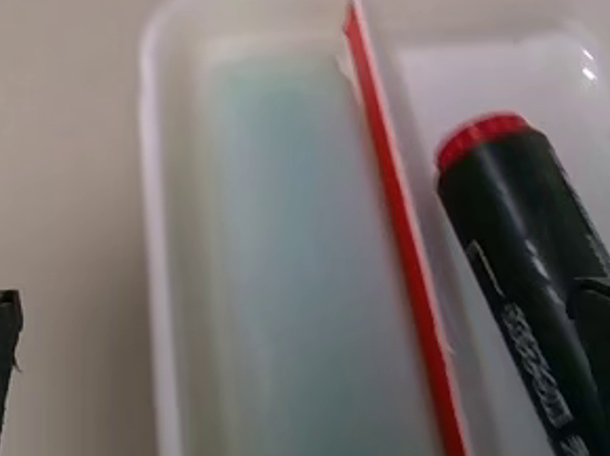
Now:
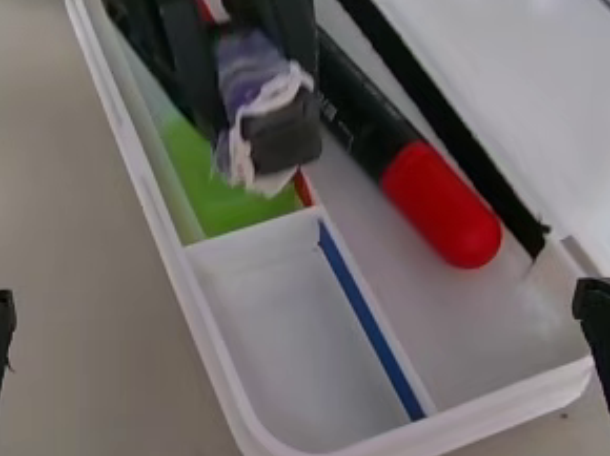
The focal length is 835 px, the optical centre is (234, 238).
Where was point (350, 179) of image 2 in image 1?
out of view
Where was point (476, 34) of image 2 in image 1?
out of view
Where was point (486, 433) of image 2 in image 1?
out of view
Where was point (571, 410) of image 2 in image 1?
out of view
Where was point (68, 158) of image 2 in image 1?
out of view
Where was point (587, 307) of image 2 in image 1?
on the gripper
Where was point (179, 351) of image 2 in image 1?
out of view
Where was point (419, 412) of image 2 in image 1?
out of view
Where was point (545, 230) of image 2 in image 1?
out of view
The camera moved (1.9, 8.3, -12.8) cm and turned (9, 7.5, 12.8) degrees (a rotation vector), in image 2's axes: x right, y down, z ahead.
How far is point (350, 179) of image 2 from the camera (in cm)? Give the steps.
Match in image 1: out of view, so can't triangulate
Estimated depth ≈ 23.2 cm
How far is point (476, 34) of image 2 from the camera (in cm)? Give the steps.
Match in image 1: out of view, so can't triangulate
Estimated depth ≈ 23.1 cm
